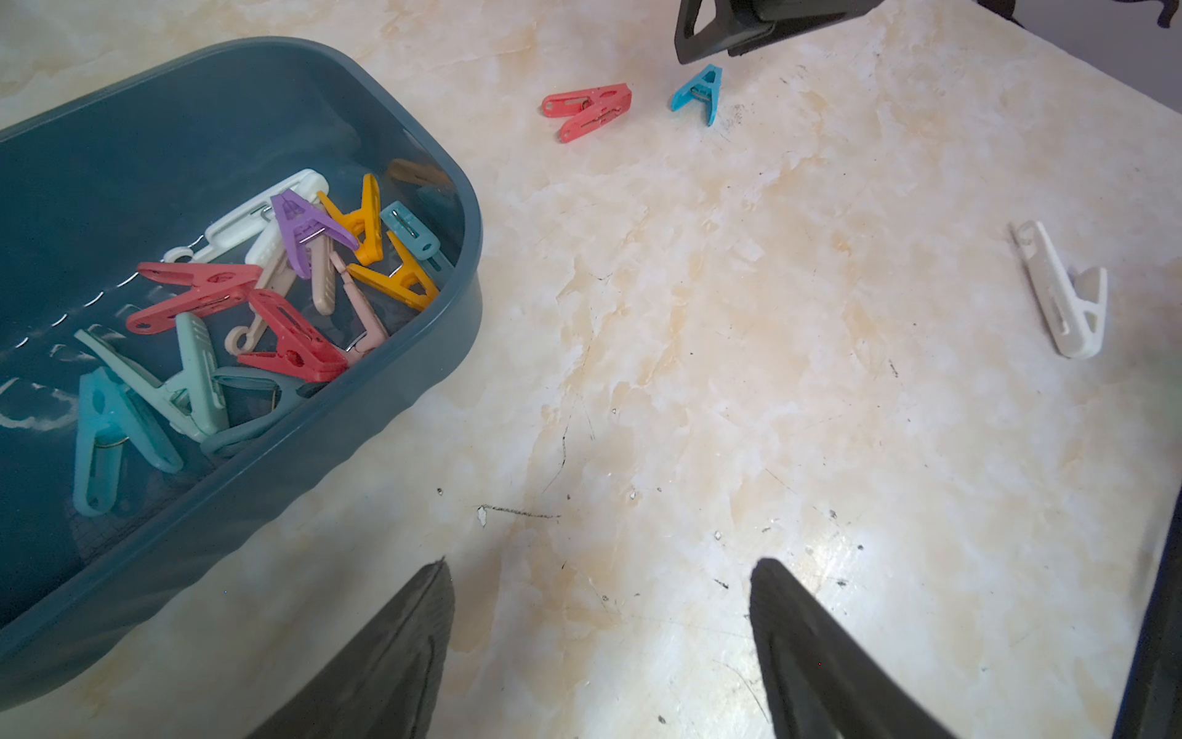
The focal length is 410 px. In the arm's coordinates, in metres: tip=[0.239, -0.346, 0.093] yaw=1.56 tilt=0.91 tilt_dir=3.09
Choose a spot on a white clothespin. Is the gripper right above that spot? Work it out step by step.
White clothespin: pixel (1062, 300)
Going straight down, the gripper lands at: (581, 579)
Offset right in the image ≈ 0.263 m
Offset up in the image ≈ 0.127 m
Image right, in the arm's axes = (cos(yaw), sin(yaw)) = (cos(1.56), sin(1.56)) = (0.011, 1.000)
Image up, in the arm's axes = (-sin(yaw), cos(yaw)) = (-1.000, 0.011)
Move = offset right · image right + offset up · image up = 0.263 · (0.011, 1.000) + 0.127 · (-1.000, 0.011) = (-0.124, 0.264) m
New position = tip + move = (0.239, -0.346) + (-0.124, 0.264) = (0.115, -0.082) m
Distance to move = √((-0.124)² + 0.264²) = 0.292 m
Lined up (within 0.02 m)? 0.292 ≥ 0.02, so no
